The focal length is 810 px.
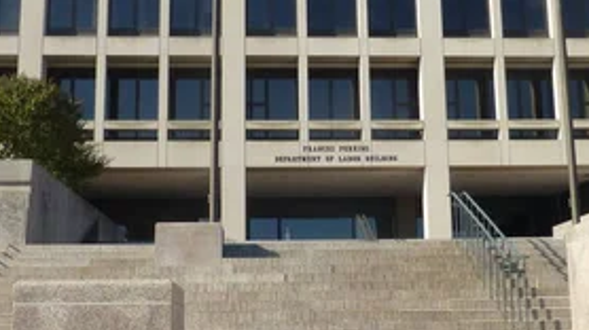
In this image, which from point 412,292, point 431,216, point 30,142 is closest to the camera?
point 412,292

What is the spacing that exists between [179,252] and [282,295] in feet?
10.3

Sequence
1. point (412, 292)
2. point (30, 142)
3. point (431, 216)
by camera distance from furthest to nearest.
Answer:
point (431, 216) → point (30, 142) → point (412, 292)

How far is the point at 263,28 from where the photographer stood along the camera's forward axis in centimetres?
3389

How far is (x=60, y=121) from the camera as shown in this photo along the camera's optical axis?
77.1ft

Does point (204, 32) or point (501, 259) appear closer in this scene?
point (501, 259)

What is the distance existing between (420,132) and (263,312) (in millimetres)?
22466

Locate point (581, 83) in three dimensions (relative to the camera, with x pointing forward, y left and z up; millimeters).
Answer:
(34772, -12548, 3565)

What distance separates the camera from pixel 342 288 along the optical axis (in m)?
13.3

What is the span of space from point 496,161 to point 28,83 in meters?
18.8

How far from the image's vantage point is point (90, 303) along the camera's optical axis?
7.17 metres

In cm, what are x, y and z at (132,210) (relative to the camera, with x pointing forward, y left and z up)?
(3818, 757, -212)

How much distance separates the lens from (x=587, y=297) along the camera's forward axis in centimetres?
832

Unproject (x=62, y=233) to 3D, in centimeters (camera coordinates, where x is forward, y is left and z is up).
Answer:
(2299, 651, -193)

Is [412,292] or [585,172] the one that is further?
[585,172]

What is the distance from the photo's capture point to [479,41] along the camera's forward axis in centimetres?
3371

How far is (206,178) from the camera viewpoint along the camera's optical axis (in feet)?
112

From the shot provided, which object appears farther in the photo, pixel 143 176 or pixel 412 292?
pixel 143 176

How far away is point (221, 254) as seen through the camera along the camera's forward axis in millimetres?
15603

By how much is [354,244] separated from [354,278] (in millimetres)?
2390

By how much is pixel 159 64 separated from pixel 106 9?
323 cm

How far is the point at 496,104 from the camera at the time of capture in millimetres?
33711

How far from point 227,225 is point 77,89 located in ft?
28.3
